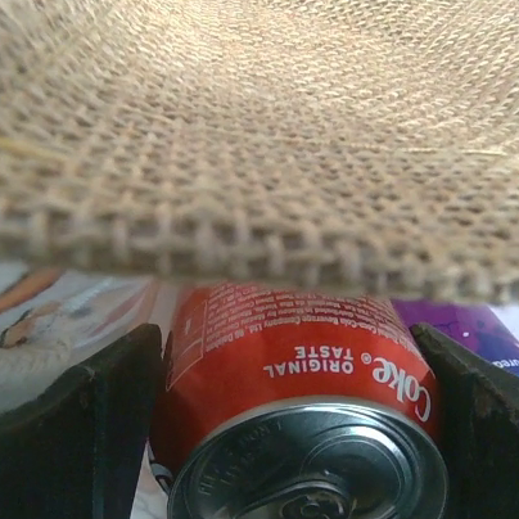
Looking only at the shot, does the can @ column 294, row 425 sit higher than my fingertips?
no

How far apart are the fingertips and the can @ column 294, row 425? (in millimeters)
57

